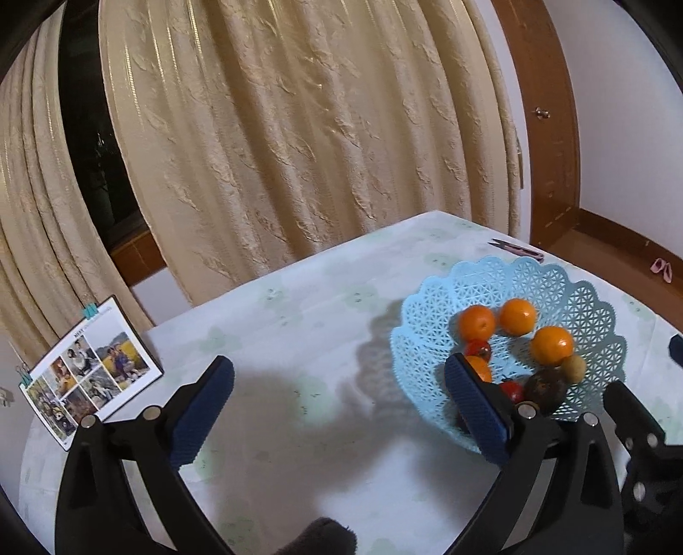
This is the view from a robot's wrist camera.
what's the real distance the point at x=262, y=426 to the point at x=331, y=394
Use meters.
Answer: ~0.076m.
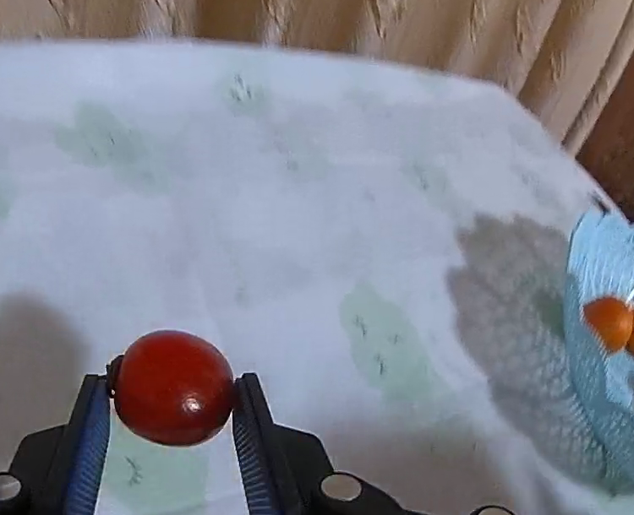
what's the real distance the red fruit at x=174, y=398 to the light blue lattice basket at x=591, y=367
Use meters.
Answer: ~0.214m.
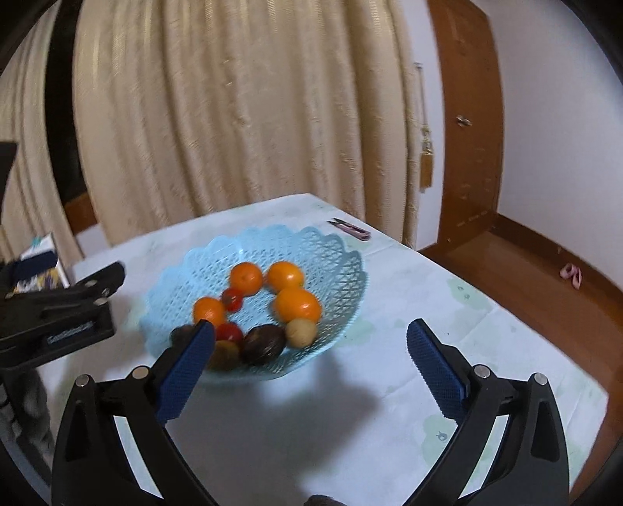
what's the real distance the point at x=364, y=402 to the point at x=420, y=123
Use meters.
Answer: ~0.965m.
